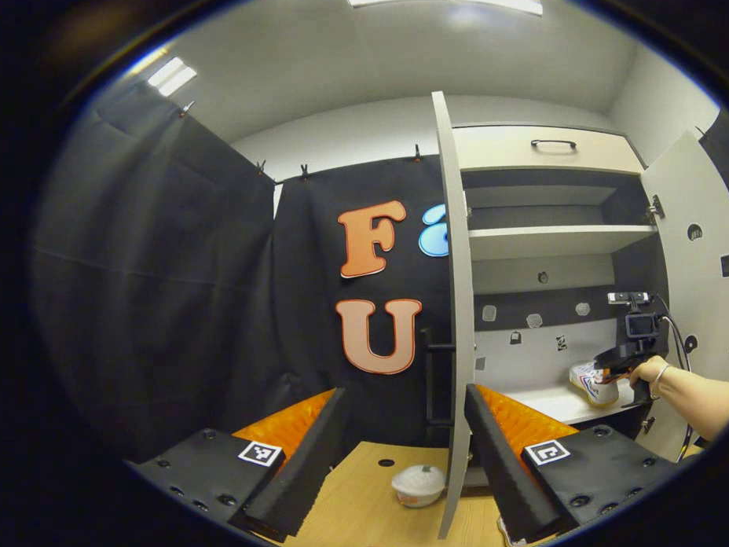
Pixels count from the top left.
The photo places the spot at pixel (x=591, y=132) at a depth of 13 in.
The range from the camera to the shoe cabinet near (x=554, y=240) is 18 in.
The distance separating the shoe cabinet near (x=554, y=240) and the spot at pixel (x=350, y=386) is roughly 38 in.
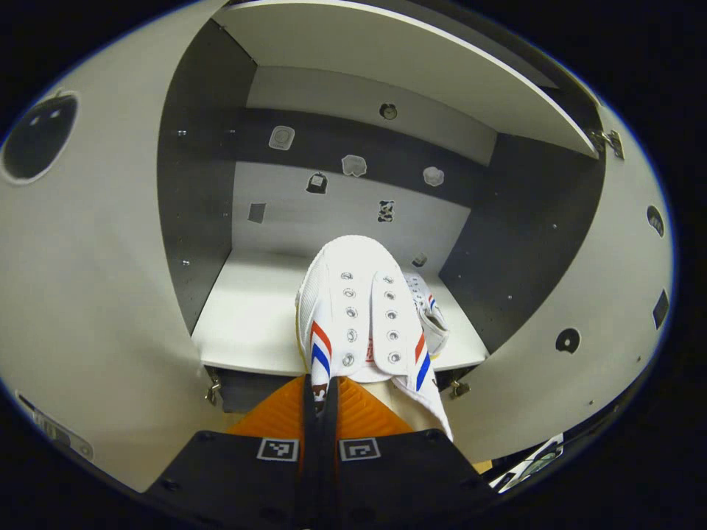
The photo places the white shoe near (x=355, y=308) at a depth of 6 in.
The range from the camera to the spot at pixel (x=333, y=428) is 3 in.
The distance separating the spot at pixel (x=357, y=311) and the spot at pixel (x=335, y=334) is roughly 1 in.
